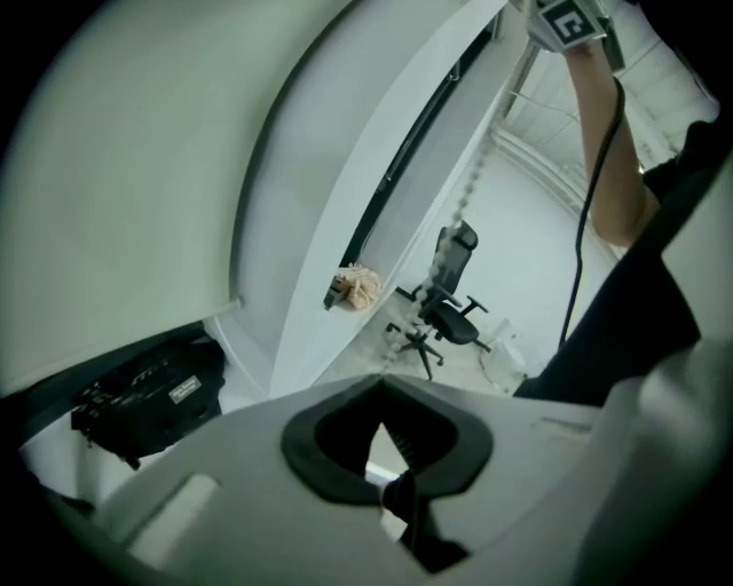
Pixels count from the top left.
Input: Checking: how far is the spot at pixel (459, 357) from my camera right now (feet)? A rough figure will do.
Output: 6
Input: Checking: how far is the spot at pixel (502, 188) from my camera right now (feet)? A rough figure will do.
Output: 5
Input: Checking: how far is the spot at pixel (489, 173) from my camera right now (feet)? A rough figure will do.
Output: 5
Input: Checking: how far is the spot at pixel (504, 330) from my camera right now (feet)? A rough figure will do.
Output: 7
Input: Checking: how far is the spot at pixel (507, 364) from my camera right now (feet)? A rough figure will do.
Output: 6
Input: Could you work out the distance between the spot at pixel (293, 153) and the spot at pixel (489, 173) (feet)? A rough figure will do.
Output: 8
Input: Note to self: check how much farther the spot at pixel (423, 185) is from the camera than the spot at pixel (293, 153). Report lengths in feet. A rough figure will do.
Output: 2
